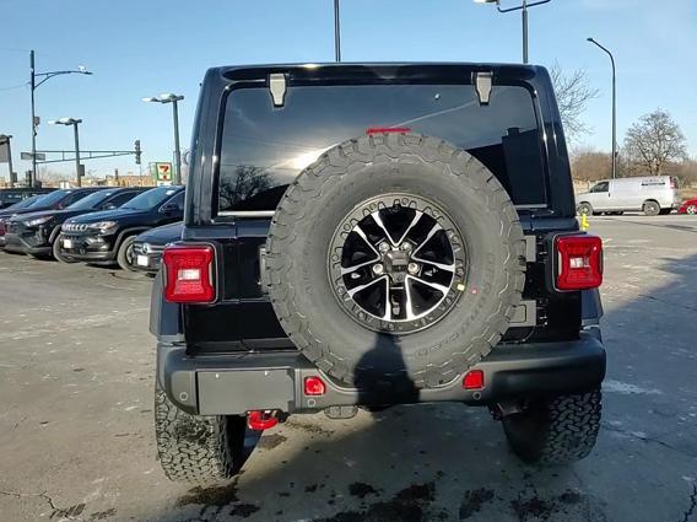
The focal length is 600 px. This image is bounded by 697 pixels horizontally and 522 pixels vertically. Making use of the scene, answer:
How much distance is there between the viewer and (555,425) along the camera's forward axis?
3.04 metres

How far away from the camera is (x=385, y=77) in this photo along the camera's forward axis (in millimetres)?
2801

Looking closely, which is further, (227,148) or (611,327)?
(611,327)

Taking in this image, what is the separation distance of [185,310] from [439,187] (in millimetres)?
1189

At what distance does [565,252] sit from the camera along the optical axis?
258 cm

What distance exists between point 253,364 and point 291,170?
0.90m

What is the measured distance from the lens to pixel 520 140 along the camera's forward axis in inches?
112

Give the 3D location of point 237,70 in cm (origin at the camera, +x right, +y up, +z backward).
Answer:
(-51, 88, -277)

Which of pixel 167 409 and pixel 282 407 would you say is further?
pixel 167 409

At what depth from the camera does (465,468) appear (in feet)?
10.8

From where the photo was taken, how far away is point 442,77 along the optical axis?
2819mm

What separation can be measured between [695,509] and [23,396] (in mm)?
4597

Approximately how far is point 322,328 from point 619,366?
3588mm

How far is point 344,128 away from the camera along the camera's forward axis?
2822mm

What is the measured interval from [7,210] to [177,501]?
1513 centimetres

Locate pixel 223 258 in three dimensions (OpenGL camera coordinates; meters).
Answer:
(-0.53, 0.01, -2.55)

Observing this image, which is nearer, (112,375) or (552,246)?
(552,246)

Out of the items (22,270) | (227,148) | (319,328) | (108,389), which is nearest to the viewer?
(319,328)

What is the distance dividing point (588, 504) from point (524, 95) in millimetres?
1986

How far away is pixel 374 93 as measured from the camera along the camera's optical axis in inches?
111

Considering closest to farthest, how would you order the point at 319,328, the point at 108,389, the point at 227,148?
the point at 319,328 → the point at 227,148 → the point at 108,389

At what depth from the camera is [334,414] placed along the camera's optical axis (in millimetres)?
2612

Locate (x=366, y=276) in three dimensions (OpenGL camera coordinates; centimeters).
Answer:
(7, -6, -246)
